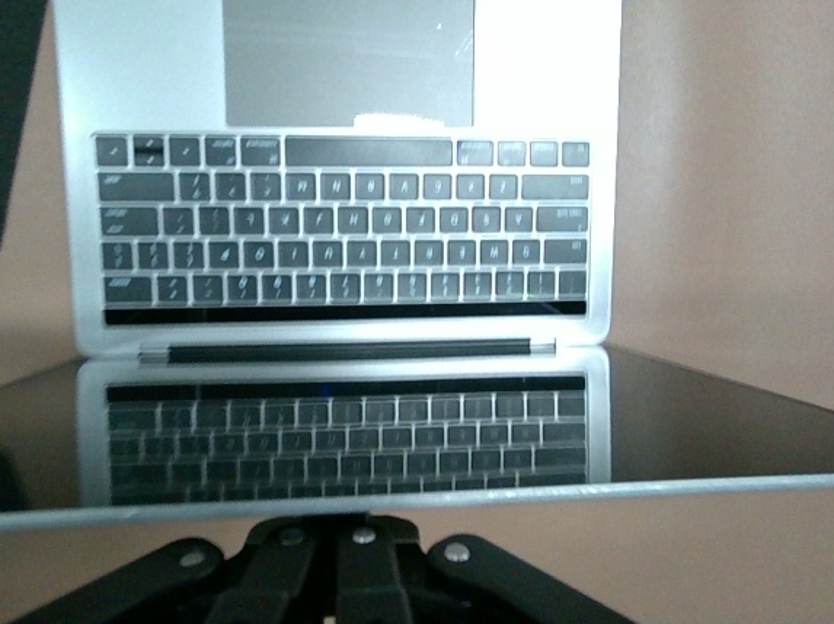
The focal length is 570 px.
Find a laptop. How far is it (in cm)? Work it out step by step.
Position in the image: (342, 169)
Edges: (70, 226), (612, 226)
Size in pixels = 612 - 70 = 542 px
True size ≈ 30.0 cm
Distance = focal length × true size / size in pixels = 570 × 30.0 / 542 = 31.5 cm
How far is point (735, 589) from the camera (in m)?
0.362
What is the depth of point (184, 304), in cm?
30.7
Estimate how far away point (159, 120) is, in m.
0.296
